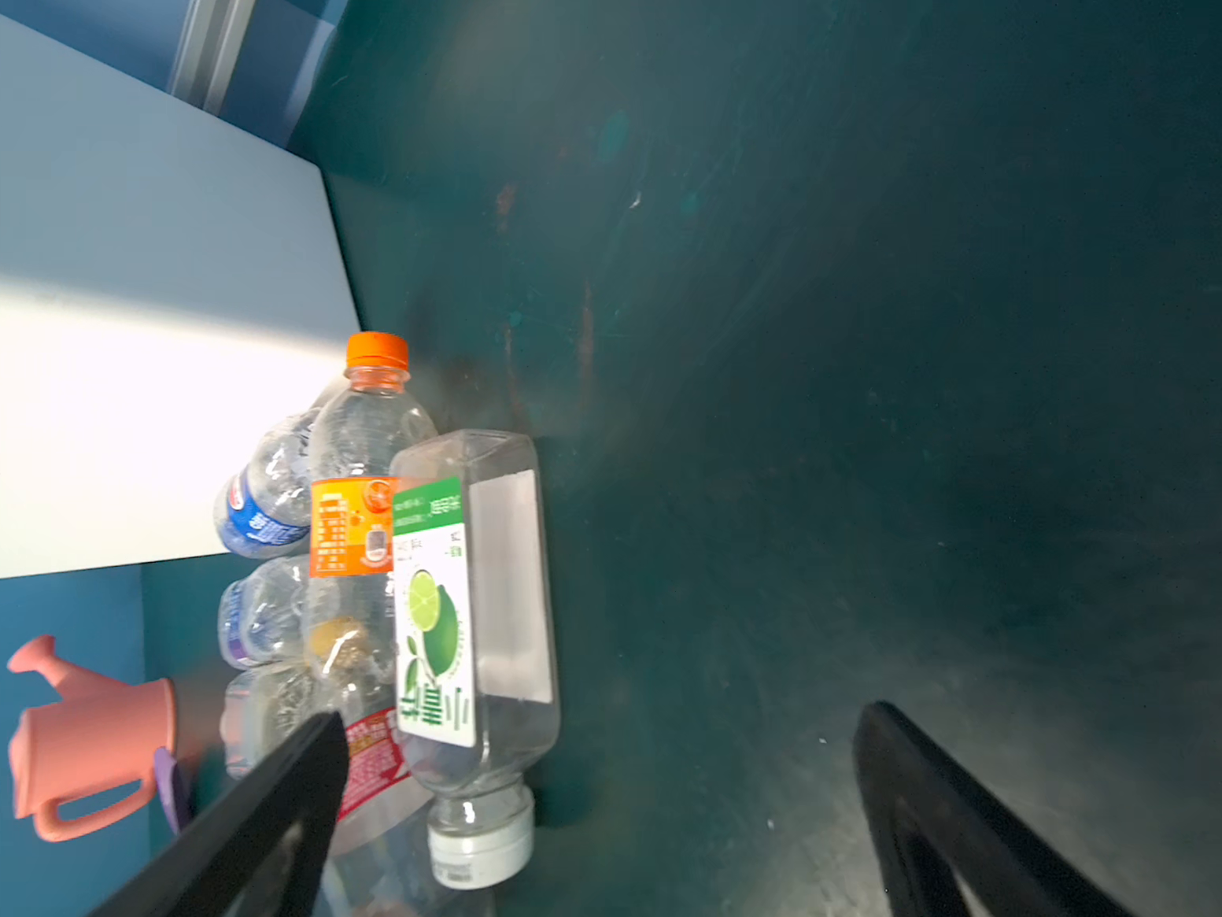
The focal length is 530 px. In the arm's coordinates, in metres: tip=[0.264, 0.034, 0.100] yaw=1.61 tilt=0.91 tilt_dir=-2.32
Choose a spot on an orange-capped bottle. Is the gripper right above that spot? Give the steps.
Orange-capped bottle: at (360, 497)
Spot straight below the gripper: (774, 646)
Offset right in the image ≈ -0.171 m
Offset up in the image ≈ 0.044 m
Image right, in the arm's axes = (cos(yaw), sin(yaw)) = (cos(1.61), sin(1.61)) = (-0.039, 0.999)
Image up, in the arm's axes = (-sin(yaw), cos(yaw)) = (-0.999, -0.039)
Move = offset right · image right + offset up · image up = -0.171 · (-0.039, 0.999) + 0.044 · (-0.999, -0.039) = (-0.037, -0.173) m
Target = tip + move = (0.264, 0.034) + (-0.037, -0.173) = (0.227, -0.139) m
Distance to move = √((-0.037)² + (-0.173)²) = 0.177 m
Lined up (within 0.02 m)? 0.177 ≥ 0.02, so no
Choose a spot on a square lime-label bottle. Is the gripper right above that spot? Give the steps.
Square lime-label bottle: at (471, 606)
Spot straight below the gripper: (774, 646)
Offset right in the image ≈ -0.099 m
Offset up in the image ≈ 0.005 m
Image right, in the arm's axes = (cos(yaw), sin(yaw)) = (cos(1.61), sin(1.61)) = (-0.039, 0.999)
Image up, in the arm's axes = (-sin(yaw), cos(yaw)) = (-0.999, -0.039)
Move = offset right · image right + offset up · image up = -0.099 · (-0.039, 0.999) + 0.005 · (-0.999, -0.039) = (-0.001, -0.099) m
Target = tip + move = (0.264, 0.034) + (-0.001, -0.099) = (0.263, -0.065) m
Distance to move = √((-0.001)² + (-0.099)²) = 0.099 m
Lined up (within 0.02 m)? 0.099 ≥ 0.02, so no
